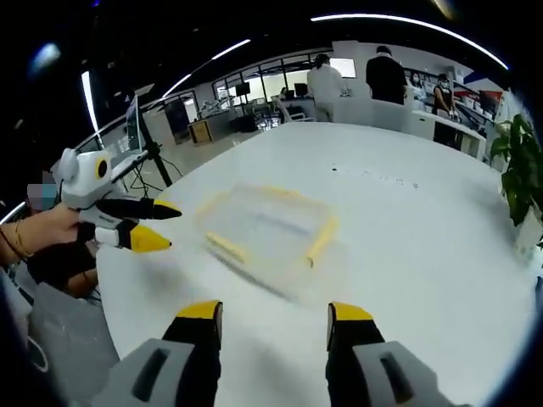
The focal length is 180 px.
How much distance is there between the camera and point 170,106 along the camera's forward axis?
4.26 metres

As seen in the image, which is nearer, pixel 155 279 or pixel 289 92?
pixel 155 279

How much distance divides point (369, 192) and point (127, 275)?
1.699ft

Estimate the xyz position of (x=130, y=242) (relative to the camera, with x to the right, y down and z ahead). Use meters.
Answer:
(-0.146, 0.027, 0.139)

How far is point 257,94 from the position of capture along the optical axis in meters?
4.26

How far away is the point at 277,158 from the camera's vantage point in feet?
1.75

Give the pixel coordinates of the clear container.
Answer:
(271, 233)

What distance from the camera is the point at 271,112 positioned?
4100 mm

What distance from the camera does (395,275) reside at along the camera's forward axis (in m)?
0.18

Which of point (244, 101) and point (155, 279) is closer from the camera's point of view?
point (155, 279)

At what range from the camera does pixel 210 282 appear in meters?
0.23

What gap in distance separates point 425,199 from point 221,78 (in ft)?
20.48

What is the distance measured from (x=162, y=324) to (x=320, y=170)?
447mm

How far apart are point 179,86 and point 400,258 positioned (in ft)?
21.75

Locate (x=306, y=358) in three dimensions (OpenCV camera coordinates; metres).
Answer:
(0.034, 0.142, 0.135)

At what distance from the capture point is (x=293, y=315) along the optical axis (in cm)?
17.7

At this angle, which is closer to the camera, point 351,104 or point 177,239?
point 177,239

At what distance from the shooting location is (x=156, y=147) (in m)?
0.69
